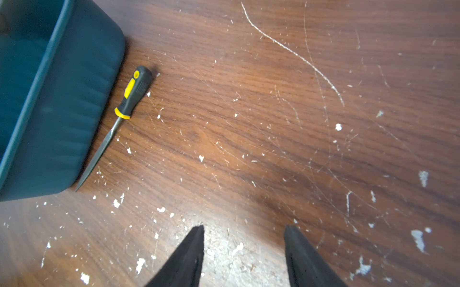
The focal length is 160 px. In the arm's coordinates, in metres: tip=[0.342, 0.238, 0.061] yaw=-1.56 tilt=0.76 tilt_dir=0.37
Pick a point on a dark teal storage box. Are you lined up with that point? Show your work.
Dark teal storage box: at (63, 41)
Going straight down, the gripper lands at: (258, 222)
Error right in the picture ≈ -0.175 m
Error up in the picture ≈ 0.156 m
Picture right, in the arm's axes = (cos(yaw), sin(yaw)) = (cos(-1.56), sin(-1.56)) = (0.011, -1.000)
Picture up, in the arm's axes = (-sin(yaw), cos(yaw)) = (1.000, 0.011)
Move = error right × picture right + error up × picture up = -0.175 × (0.011, -1.000) + 0.156 × (1.000, 0.011) = (0.154, 0.177) m
Goal = tip + move = (0.342, 0.238) + (0.154, 0.177) = (0.496, 0.415) m
Length of the move = √(0.154² + 0.177²) = 0.235 m
Lined up (within 0.02 m)? 0.235 ≥ 0.02, so no
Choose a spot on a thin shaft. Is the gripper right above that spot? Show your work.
Thin shaft: at (106, 141)
Going straight down, the gripper lands at: (258, 222)
Error right in the picture ≈ -0.195 m
Error up in the picture ≈ 0.078 m
Picture right, in the arm's axes = (cos(yaw), sin(yaw)) = (cos(-1.56), sin(-1.56)) = (0.011, -1.000)
Picture up, in the arm's axes = (-sin(yaw), cos(yaw)) = (1.000, 0.011)
Move = error right × picture right + error up × picture up = -0.195 × (0.011, -1.000) + 0.078 × (1.000, 0.011) = (0.076, 0.196) m
Goal = tip + move = (0.342, 0.238) + (0.076, 0.196) = (0.418, 0.434) m
Length of the move = √(0.076² + 0.196²) = 0.210 m
Lined up (within 0.02 m)? 0.210 ≥ 0.02, so no
